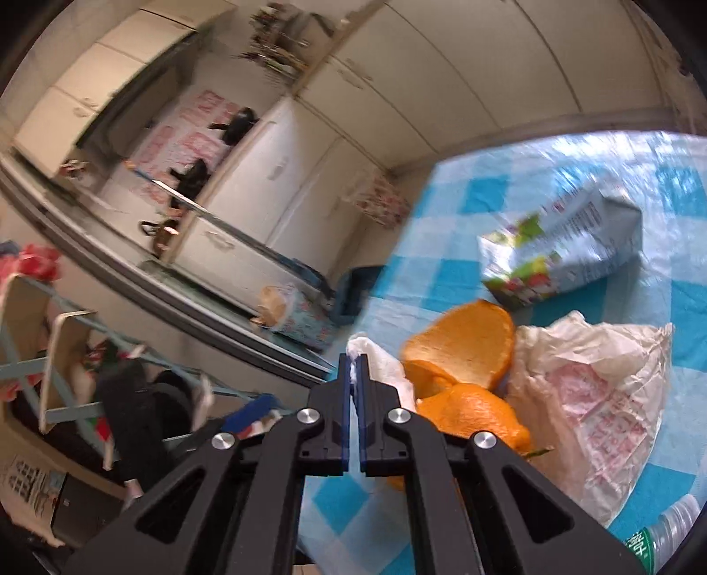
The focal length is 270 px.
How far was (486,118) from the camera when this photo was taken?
79.6 centimetres

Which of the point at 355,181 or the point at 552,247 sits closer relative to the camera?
the point at 552,247

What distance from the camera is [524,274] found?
14.7cm

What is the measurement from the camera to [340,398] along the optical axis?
3.60 inches

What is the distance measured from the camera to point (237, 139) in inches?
47.83

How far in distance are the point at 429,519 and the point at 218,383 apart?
59.7cm

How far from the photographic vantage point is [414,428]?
2.84 inches

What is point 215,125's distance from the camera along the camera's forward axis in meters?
1.03

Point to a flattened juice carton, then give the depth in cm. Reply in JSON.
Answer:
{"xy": [561, 248], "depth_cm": 13.3}

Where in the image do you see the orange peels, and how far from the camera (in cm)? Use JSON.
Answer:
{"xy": [464, 363], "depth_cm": 16.9}

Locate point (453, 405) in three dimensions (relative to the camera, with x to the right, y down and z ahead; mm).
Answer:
(47, 51, 115)

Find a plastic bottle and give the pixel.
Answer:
(663, 535)

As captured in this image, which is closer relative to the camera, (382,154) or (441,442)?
(441,442)

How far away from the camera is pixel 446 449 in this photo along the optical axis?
0.206 feet

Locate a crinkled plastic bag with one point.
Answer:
(597, 398)

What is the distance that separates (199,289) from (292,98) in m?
1.03

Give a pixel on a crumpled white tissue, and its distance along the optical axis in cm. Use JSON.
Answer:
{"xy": [380, 365], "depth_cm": 13.5}

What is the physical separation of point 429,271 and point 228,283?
0.99m

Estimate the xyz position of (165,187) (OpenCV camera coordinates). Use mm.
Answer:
(-664, -384, 732)

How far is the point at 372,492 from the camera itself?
0.604 feet

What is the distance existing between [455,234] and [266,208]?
1.03m

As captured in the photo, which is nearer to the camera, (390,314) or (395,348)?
(395,348)
